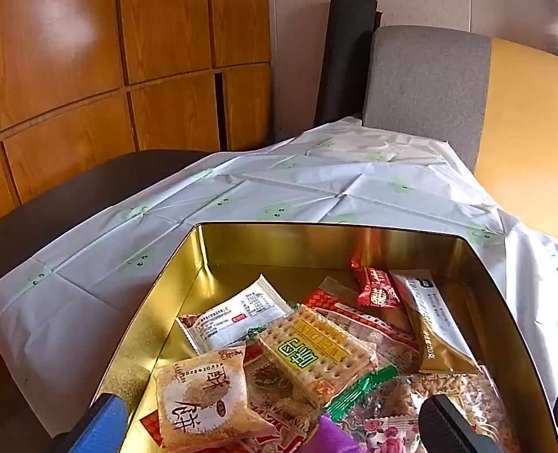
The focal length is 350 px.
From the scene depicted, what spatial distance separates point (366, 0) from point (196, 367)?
1269 millimetres

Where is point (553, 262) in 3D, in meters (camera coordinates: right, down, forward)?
(0.356, 0.026, 0.353)

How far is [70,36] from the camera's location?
642 mm

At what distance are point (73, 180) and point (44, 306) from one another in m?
0.471

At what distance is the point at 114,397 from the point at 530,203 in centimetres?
107.5

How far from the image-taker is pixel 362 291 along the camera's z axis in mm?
281

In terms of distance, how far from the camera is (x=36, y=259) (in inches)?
15.68

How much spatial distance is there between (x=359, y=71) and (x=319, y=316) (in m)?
1.058

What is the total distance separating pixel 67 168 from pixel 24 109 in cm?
19.5

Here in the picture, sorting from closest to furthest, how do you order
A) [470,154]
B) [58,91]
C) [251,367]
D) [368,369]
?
[368,369] < [251,367] < [58,91] < [470,154]

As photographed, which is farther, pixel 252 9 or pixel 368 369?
pixel 252 9

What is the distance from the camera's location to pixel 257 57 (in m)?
1.303

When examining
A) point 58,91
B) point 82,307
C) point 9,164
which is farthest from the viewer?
point 58,91

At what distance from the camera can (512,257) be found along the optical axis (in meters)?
0.345

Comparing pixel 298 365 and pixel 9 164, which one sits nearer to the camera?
pixel 298 365

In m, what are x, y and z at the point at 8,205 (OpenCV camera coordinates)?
(-0.593, -0.078, 0.611)

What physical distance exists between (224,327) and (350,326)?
9.7cm

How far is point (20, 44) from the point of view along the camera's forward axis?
0.538 metres

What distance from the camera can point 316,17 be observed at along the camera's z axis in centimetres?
123.5

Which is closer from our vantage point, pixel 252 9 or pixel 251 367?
pixel 251 367

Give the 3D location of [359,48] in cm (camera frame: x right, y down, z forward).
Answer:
(26.8, -61.9, 106.7)

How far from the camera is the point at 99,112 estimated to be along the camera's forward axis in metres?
0.787

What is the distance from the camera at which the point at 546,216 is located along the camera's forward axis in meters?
0.800
